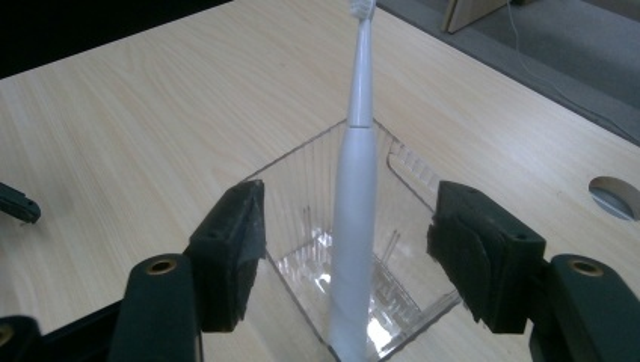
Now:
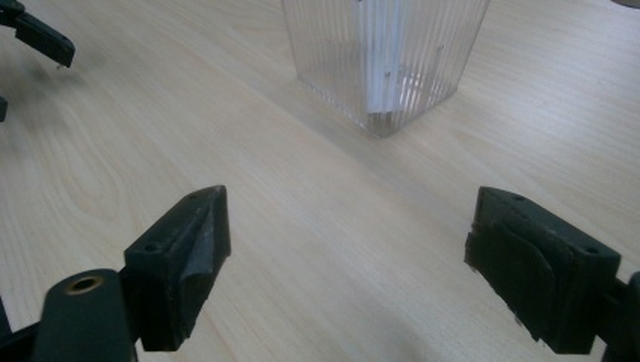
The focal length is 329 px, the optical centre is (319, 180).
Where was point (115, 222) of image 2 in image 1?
out of view
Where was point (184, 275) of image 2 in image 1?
on the gripper
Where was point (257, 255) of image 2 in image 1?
out of view
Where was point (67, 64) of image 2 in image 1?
[32, 221]
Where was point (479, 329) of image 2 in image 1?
out of view
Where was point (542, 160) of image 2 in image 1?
out of view
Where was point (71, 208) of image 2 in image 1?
out of view
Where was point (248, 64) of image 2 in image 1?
hidden
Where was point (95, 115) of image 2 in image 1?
[53, 290]
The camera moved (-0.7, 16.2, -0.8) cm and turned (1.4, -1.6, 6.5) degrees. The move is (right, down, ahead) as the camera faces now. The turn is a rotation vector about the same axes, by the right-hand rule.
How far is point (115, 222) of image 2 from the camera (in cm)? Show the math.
In image 1: out of view, so can't triangulate
Depth by eye: about 19.4 cm
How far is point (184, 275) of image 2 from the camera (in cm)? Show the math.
In image 1: it moves with the camera, so can't triangulate
Depth by eye: about 7.0 cm
